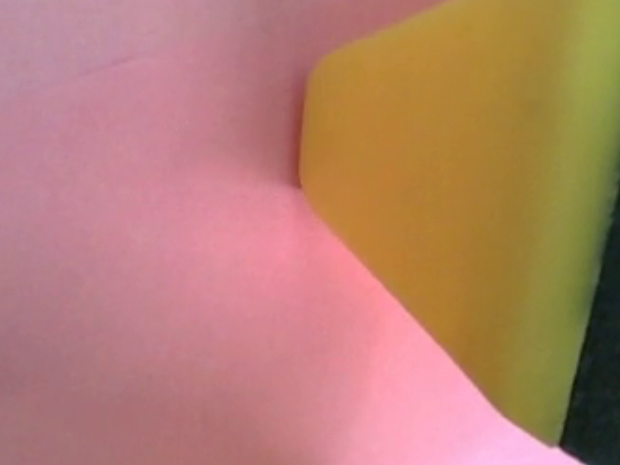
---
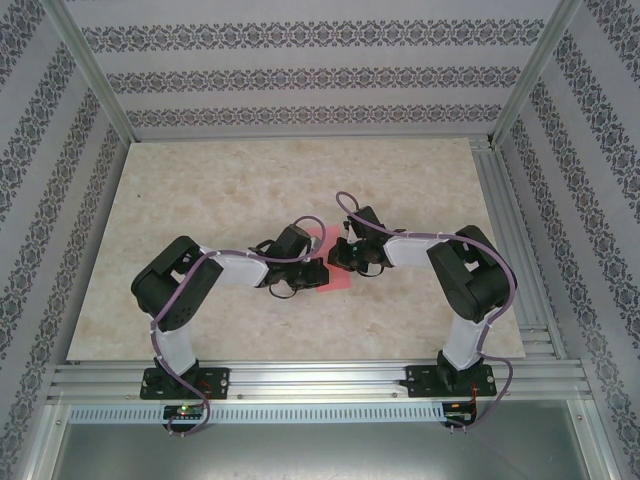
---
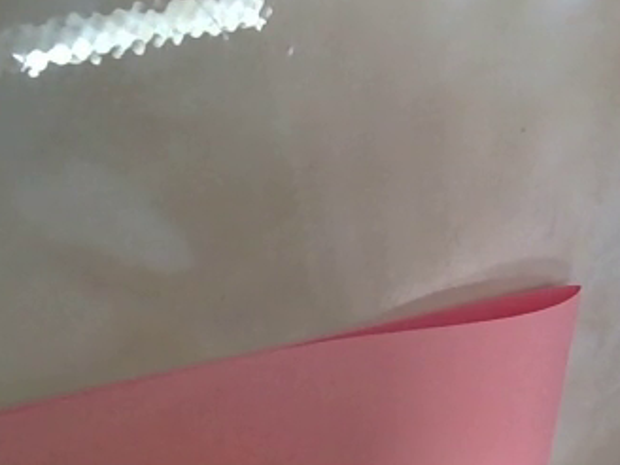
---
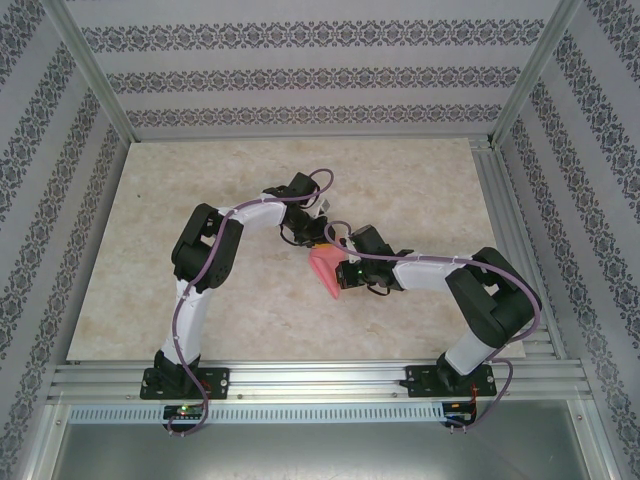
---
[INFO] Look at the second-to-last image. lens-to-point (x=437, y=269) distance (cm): 9
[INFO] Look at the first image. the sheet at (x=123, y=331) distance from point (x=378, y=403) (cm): 4
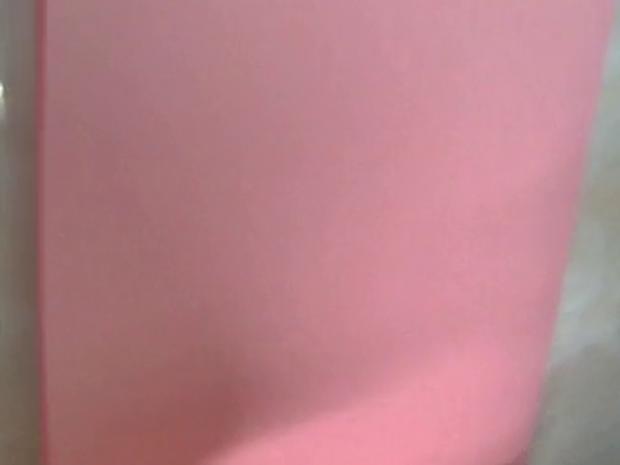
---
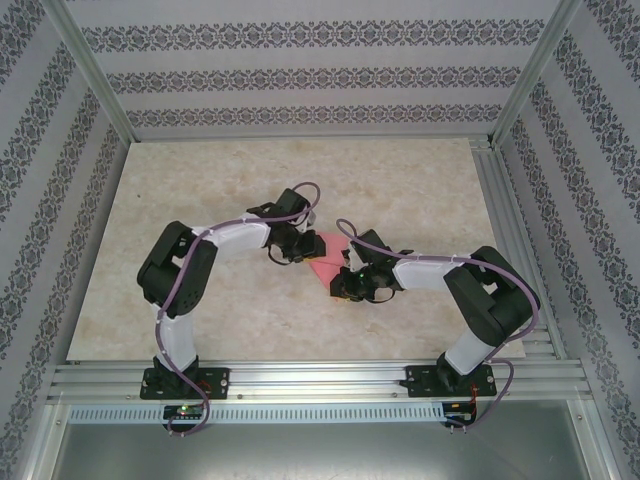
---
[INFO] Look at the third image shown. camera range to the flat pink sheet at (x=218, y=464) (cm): 8
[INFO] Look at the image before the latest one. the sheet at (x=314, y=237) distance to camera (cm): 11
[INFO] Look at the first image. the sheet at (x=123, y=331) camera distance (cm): 7
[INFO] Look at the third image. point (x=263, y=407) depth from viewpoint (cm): 8
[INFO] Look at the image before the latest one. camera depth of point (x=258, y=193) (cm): 10
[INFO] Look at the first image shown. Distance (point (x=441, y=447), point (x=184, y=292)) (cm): 5
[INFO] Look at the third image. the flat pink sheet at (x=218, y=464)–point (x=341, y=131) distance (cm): 4
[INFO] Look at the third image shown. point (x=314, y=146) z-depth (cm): 8
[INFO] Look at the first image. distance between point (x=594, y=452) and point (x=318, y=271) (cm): 4
